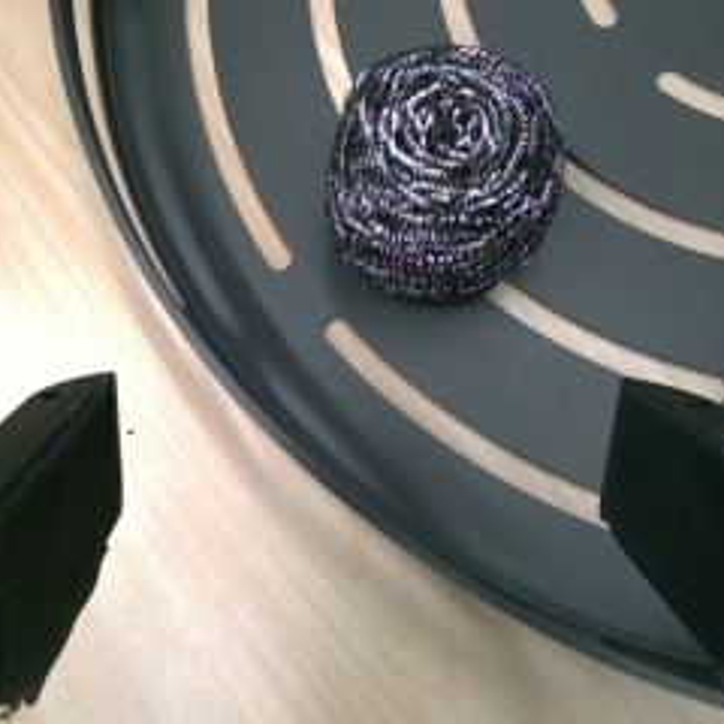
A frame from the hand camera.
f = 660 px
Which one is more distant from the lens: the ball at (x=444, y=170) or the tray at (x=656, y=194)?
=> The tray.
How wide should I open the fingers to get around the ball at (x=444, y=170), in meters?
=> About 0.056 m.
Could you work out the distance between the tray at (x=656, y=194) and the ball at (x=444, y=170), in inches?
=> About 2.9 in.
